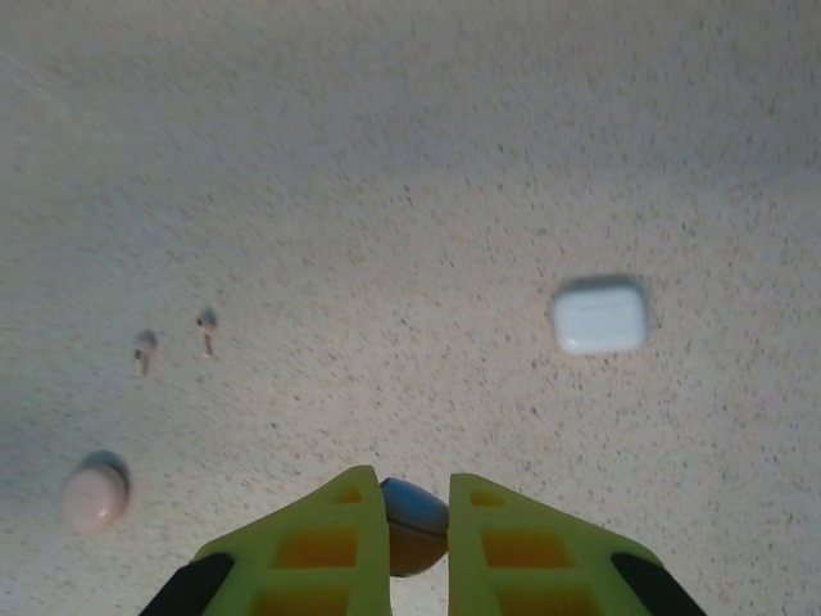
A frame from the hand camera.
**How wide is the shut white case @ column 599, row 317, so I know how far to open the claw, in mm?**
About 58 millimetres

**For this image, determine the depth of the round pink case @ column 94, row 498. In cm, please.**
About 37.4 centimetres

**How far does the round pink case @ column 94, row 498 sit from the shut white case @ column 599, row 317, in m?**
About 0.389 metres

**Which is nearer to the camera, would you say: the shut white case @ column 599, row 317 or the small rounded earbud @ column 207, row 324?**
The shut white case

